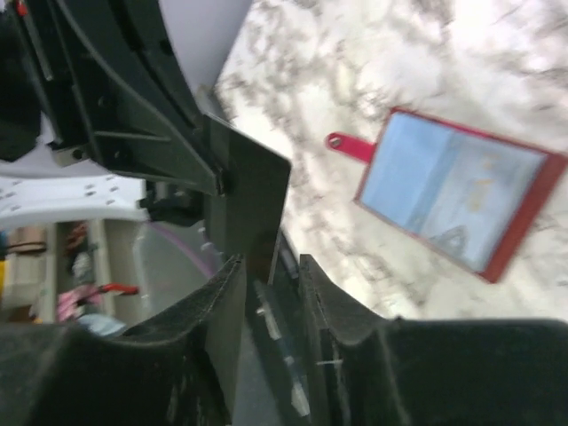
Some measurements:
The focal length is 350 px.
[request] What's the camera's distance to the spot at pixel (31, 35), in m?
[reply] 0.163 metres
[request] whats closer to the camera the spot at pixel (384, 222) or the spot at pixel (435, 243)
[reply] the spot at pixel (435, 243)
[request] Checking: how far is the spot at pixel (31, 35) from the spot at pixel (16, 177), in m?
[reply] 0.347 metres
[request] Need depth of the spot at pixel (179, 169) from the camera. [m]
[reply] 0.181 metres
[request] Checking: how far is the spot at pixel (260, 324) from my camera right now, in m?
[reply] 0.501 metres
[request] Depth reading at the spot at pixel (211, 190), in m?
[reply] 0.172 metres
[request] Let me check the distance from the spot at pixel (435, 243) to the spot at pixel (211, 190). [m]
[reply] 0.209 metres
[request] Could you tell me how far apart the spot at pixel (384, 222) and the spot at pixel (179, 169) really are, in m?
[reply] 0.228 metres
